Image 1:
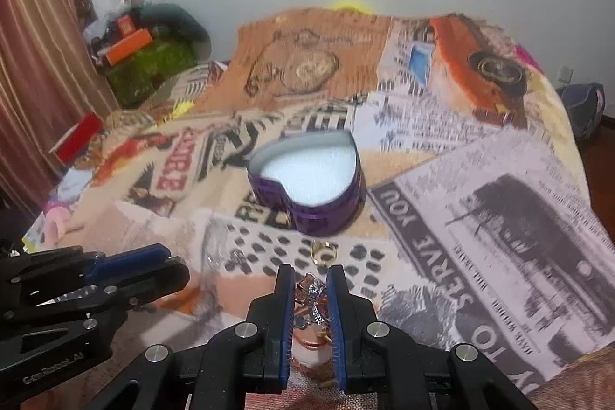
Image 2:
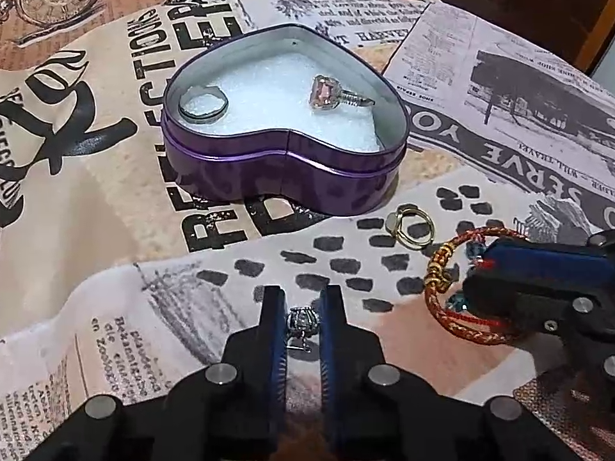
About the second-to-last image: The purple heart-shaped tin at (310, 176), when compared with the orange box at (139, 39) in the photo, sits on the right.
